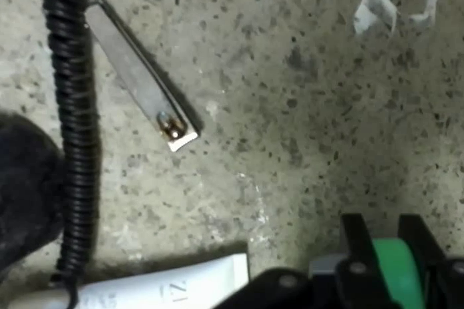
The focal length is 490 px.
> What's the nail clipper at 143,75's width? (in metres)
0.012
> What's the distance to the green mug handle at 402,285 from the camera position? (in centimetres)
14.2
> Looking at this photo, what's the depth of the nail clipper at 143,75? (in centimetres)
17.7
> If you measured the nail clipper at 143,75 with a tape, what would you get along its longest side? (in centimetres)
5.8
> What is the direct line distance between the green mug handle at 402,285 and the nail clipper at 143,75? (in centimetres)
11.6
